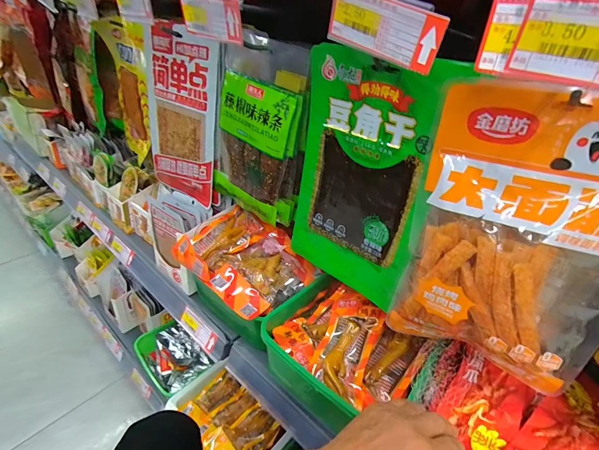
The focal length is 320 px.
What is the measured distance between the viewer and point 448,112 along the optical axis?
261mm

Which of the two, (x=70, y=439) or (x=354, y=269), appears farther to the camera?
(x=70, y=439)

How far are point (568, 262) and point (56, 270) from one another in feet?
4.771

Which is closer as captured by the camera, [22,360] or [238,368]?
[238,368]

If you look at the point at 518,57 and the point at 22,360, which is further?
the point at 22,360

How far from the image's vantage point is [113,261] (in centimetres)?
102.6

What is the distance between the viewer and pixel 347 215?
15.47 inches

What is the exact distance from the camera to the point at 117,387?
93.8cm

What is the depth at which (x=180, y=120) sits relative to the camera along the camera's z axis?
53.1 centimetres

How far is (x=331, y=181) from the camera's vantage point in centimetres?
39.4

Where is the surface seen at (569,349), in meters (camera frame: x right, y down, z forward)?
(0.238, 0.110, 0.283)

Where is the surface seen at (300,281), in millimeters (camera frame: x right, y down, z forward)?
(1, 90, 514)

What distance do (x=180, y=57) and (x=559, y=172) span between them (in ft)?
1.648

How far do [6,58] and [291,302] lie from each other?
1356mm

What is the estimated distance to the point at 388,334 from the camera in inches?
18.22

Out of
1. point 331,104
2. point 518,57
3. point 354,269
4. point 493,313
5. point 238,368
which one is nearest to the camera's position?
point 518,57

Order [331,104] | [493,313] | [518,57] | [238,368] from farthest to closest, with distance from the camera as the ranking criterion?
[238,368]
[331,104]
[493,313]
[518,57]

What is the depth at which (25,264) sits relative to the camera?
1.193 metres

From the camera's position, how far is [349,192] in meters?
0.382

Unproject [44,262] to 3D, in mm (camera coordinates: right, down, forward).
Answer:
(-939, 138, 1180)

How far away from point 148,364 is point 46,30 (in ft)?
2.796

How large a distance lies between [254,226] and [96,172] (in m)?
0.439

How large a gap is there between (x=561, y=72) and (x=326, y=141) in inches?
9.09
